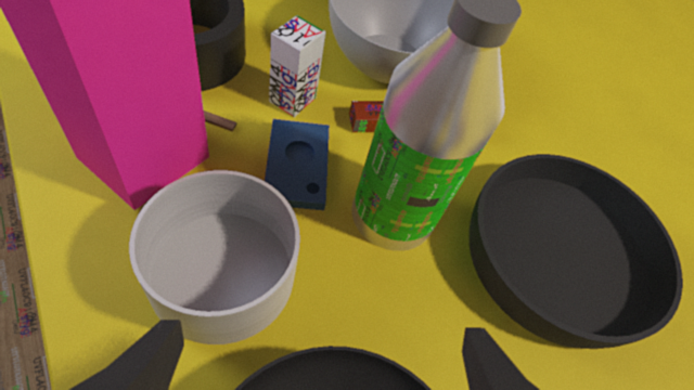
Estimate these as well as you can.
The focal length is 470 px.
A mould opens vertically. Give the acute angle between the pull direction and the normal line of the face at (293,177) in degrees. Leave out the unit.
0
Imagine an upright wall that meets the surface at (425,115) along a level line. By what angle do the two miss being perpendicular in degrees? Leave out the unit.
63
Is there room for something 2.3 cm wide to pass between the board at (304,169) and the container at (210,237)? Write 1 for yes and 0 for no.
0
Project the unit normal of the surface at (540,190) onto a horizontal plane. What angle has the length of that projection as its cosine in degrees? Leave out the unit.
90
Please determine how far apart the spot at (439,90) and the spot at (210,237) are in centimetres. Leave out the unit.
18.3
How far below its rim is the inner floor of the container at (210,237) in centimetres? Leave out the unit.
4.8
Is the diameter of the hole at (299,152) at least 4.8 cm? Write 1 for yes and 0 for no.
0
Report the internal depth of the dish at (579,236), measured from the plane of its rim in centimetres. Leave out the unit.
2.4
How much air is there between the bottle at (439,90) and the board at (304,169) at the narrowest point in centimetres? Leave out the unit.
2.0
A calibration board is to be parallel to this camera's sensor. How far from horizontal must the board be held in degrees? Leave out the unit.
35
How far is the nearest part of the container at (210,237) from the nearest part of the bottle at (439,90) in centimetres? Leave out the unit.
5.3
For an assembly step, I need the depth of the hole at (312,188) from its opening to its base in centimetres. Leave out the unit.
0.7
